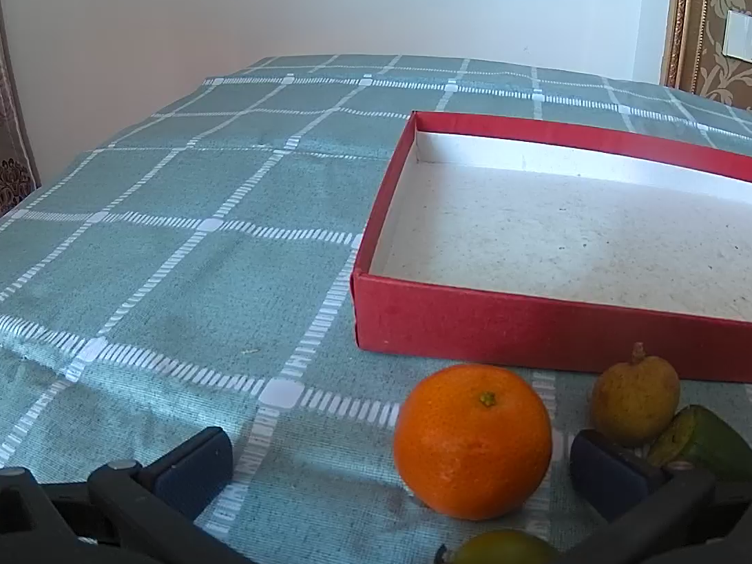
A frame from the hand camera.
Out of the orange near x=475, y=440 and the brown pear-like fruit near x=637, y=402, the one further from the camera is the brown pear-like fruit.
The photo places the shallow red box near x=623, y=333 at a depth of 0.162 m.
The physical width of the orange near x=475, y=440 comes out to 0.042 m.
